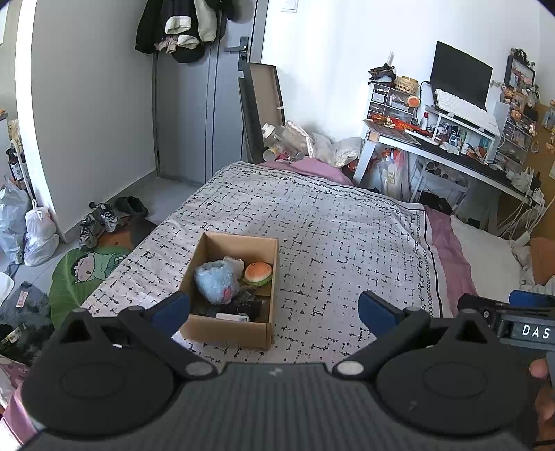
How far off is the point at (x=298, y=34) from the point at (x=223, y=300), in centimeters? Round it.
133 centimetres
Now find how far the point at (x=204, y=285) is from the point at (x=299, y=134). Report lengths in centimeters. Round it.
87 centimetres
Could you estimate how far the point at (x=369, y=48) is from the camera, in centimeters? Round it.
99 centimetres
How far away does the point at (x=298, y=34) sit from the point where this was shot, in centimeters? Round it.
106 centimetres
